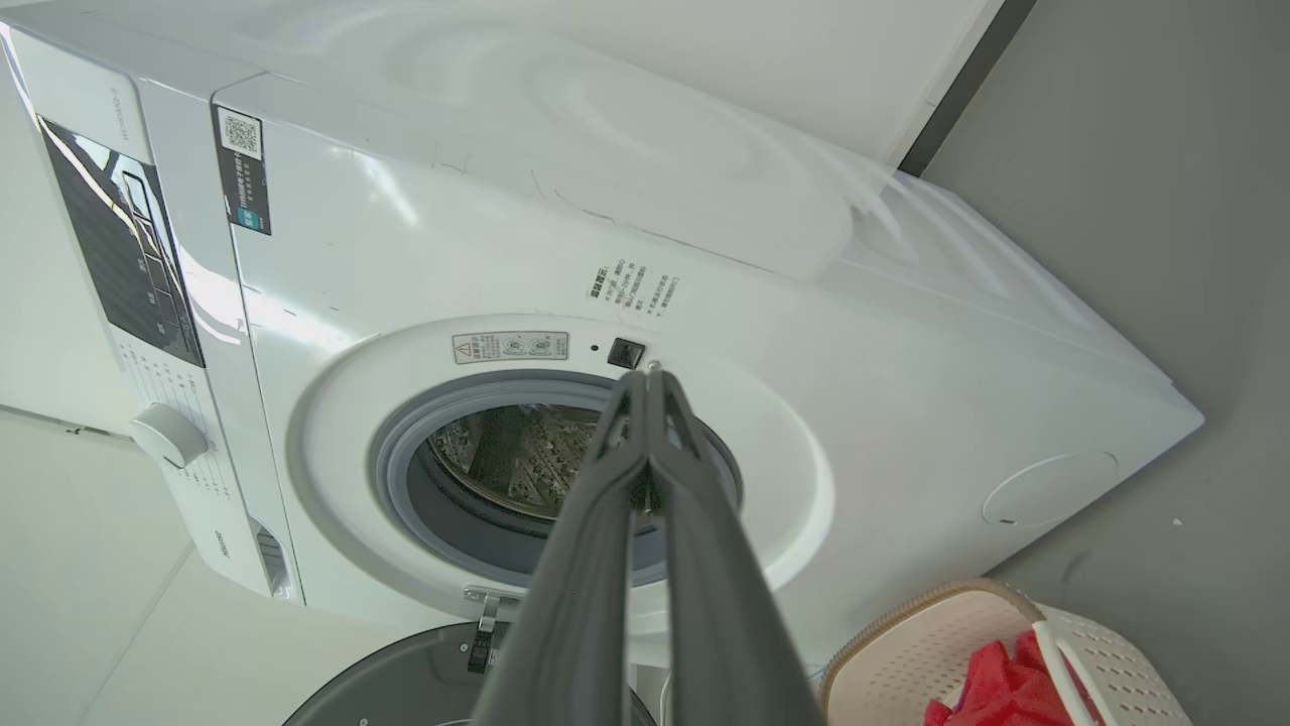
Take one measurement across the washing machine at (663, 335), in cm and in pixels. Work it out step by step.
Real size ≈ 82.6 cm
Opposite edges: (96, 293), (1162, 373)
Size in the image = √((1162 - 96)² + (373 - 293)²) = 1069 px
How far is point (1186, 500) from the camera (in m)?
0.387
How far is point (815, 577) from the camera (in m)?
0.511
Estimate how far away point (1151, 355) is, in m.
0.442
